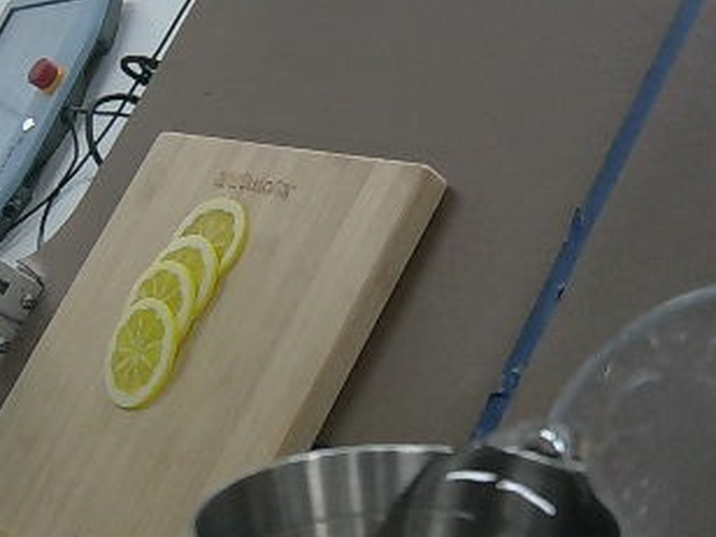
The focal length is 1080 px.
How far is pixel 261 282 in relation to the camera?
21.32 inches

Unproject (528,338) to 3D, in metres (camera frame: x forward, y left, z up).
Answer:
(0.443, -0.070, -0.029)

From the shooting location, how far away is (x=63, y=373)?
61.5 centimetres

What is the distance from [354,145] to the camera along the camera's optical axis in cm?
58.0

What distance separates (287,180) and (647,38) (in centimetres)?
19.3

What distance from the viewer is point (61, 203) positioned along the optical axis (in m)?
0.98

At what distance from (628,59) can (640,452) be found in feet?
1.10

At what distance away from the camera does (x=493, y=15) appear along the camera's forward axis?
560 mm

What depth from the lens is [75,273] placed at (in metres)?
0.68

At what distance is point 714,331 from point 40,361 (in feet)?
1.73

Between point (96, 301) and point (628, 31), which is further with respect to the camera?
point (96, 301)

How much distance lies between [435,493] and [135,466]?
376mm

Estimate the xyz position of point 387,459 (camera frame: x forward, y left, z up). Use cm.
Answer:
(18.7, -0.5, -3.3)

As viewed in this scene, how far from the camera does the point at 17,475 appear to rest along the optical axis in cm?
59.3

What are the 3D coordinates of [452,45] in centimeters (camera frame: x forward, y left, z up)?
(56.9, -4.8, 11.5)

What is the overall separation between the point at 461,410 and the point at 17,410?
303 mm

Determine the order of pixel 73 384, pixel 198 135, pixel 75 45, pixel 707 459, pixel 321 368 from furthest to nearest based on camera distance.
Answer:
pixel 75 45 > pixel 198 135 > pixel 73 384 > pixel 321 368 > pixel 707 459

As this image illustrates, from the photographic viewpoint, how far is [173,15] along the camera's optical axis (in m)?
1.04

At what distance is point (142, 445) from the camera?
0.54 m

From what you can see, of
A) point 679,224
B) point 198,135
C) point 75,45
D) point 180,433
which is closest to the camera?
point 679,224

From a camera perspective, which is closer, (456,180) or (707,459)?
(707,459)

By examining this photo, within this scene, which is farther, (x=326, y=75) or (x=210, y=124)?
(x=210, y=124)

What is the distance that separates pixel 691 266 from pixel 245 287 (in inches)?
9.01
